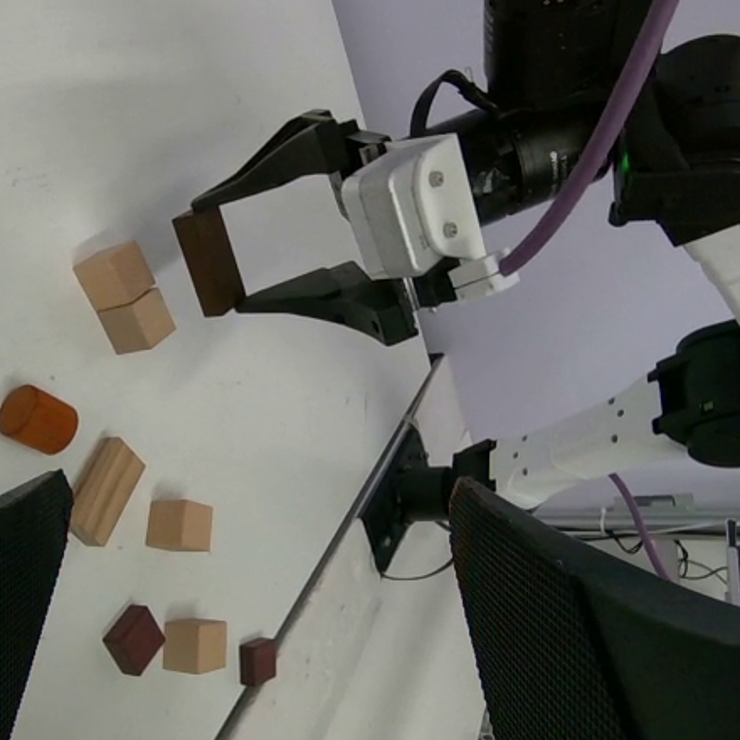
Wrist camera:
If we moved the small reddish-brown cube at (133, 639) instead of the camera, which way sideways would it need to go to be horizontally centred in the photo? right
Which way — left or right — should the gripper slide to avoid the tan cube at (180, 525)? right
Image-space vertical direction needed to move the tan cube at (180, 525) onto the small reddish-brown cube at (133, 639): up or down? down
